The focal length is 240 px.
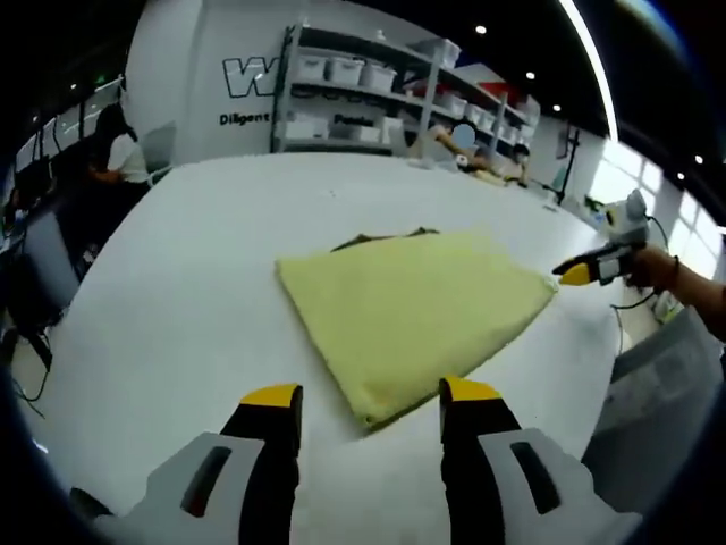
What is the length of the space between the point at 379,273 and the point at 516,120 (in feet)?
16.123

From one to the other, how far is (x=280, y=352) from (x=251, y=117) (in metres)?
2.642

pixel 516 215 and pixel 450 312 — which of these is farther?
pixel 516 215

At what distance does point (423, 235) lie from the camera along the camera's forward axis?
0.381 metres

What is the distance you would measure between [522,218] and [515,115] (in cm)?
388.5

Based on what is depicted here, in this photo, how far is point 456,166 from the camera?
44.83 inches

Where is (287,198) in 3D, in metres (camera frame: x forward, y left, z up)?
(0.449, 0.160, 0.146)

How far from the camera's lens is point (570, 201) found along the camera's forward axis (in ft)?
7.585

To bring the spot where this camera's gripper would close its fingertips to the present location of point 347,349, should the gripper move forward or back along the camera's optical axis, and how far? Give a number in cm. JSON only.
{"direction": "forward", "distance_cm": 5.9}

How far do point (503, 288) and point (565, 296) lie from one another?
0.521 feet

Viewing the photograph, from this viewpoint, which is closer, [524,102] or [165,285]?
[165,285]

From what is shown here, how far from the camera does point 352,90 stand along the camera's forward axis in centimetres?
179.7

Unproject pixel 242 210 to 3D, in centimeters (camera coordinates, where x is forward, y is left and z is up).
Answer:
(37.7, 22.2, 10.7)

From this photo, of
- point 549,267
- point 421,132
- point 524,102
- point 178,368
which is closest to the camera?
point 178,368

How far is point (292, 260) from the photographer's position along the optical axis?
0.876 feet

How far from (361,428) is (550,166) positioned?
6198 mm

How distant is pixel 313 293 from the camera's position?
232 mm

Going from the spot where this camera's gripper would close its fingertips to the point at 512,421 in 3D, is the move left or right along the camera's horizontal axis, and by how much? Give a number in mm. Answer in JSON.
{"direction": "right", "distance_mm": 55}

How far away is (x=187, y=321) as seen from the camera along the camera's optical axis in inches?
6.92

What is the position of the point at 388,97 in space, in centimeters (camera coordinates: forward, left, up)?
(192.0, -20.3, 171.0)

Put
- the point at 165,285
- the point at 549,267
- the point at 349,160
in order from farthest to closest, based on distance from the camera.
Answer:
the point at 349,160 → the point at 549,267 → the point at 165,285

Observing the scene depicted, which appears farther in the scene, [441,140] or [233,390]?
[441,140]

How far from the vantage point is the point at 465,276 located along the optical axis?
1.000 ft

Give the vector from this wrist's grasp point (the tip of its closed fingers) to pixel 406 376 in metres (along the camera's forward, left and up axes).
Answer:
(0.042, -0.031, -0.027)

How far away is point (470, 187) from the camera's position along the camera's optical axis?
86.5 cm

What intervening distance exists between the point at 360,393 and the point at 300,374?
0.164ft

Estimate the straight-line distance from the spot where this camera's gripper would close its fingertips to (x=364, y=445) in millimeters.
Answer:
63
